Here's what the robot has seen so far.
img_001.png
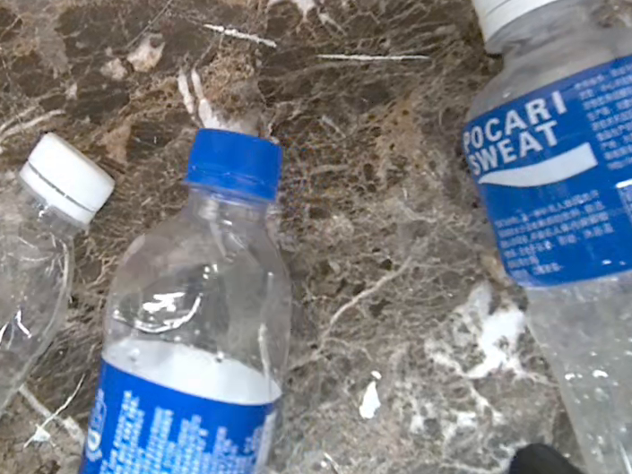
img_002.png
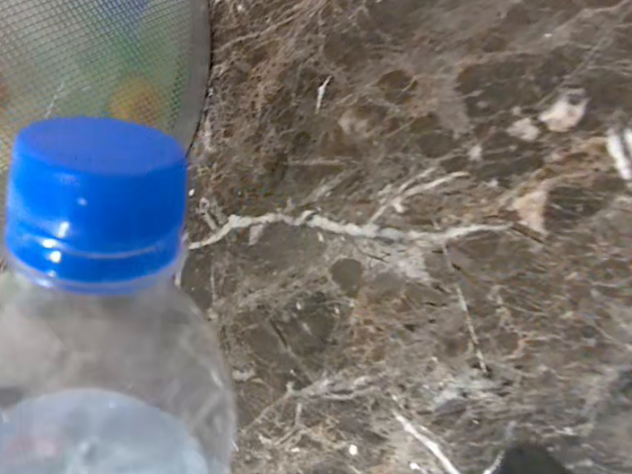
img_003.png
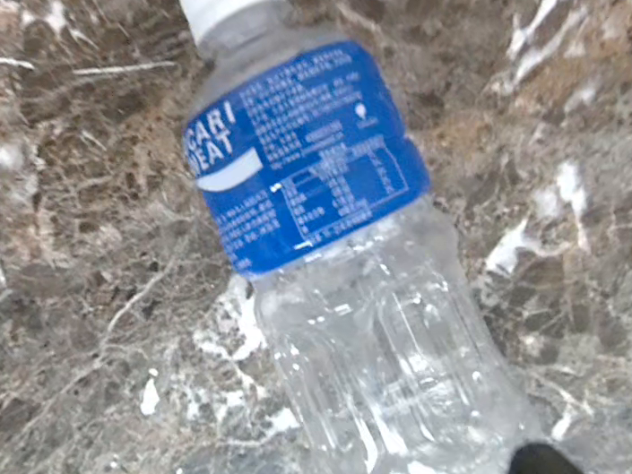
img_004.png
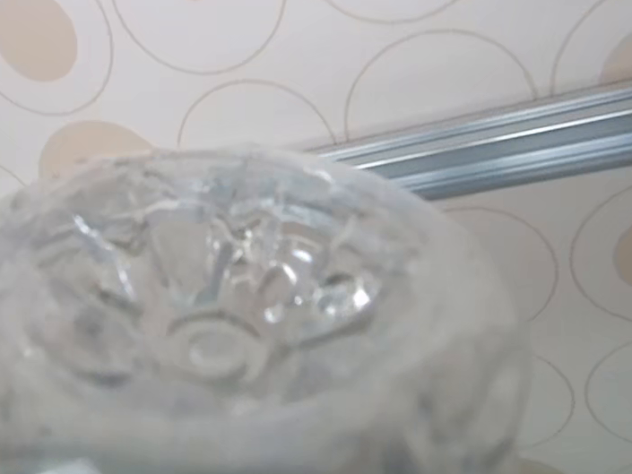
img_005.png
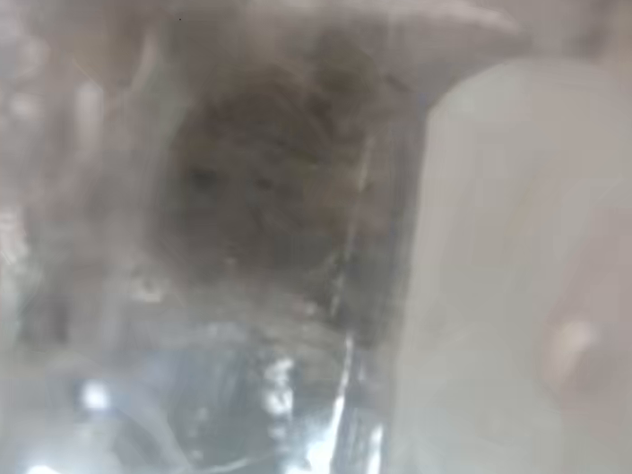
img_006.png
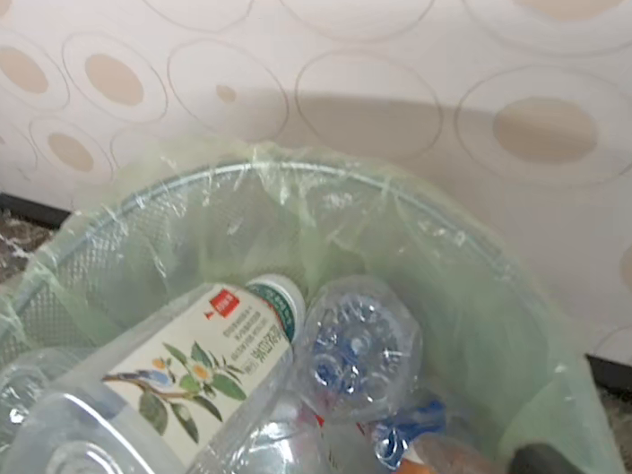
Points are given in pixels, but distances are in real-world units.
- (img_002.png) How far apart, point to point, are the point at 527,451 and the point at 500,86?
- About 179mm.
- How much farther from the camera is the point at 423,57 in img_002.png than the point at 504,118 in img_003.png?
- 49mm.
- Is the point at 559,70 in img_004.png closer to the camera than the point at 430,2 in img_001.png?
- No.
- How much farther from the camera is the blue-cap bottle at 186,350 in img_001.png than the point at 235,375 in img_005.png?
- 64mm.
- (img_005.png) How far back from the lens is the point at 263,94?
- About 85mm.
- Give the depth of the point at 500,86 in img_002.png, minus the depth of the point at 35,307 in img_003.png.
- 35mm.
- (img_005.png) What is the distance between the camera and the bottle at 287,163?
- About 91mm.
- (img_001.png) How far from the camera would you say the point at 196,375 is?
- About 171mm.
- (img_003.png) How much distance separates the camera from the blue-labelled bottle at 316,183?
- About 156mm.
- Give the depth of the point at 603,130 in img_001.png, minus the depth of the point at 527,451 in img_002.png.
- 54mm.
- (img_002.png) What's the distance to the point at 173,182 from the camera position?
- About 95mm.
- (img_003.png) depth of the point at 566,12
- About 219mm.
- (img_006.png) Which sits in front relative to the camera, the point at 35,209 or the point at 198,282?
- The point at 198,282.
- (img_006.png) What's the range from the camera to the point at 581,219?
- About 450mm.
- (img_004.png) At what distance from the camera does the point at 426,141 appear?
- About 345mm.
